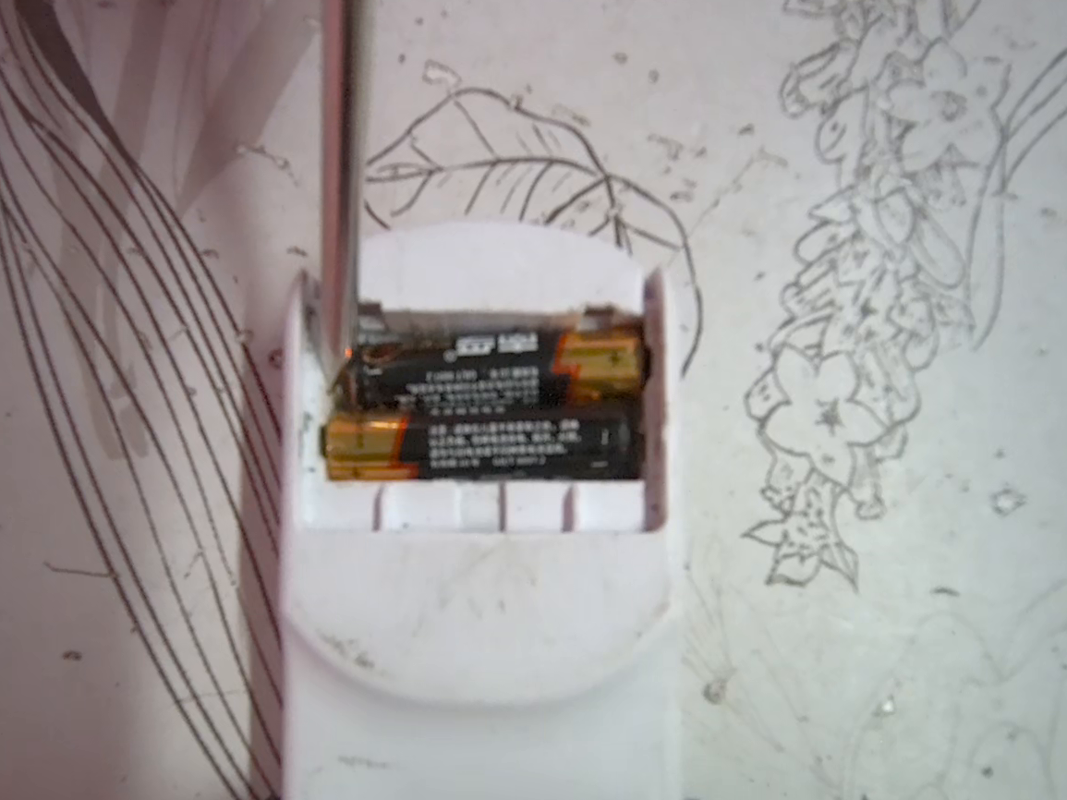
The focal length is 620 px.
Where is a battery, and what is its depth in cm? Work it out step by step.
Location: (579, 444)
Edges: (322, 443), (641, 441)
Span in pixels = √((641 - 322)² + (443 - 441)²) = 319 px
Physical span ≈ 4.5 cm
Distance = focal length · physical span / span in pixels = 620 · 4.5 / 319 = 8.7 cm
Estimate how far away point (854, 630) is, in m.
0.099
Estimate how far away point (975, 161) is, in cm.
10.5
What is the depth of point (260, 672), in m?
0.101
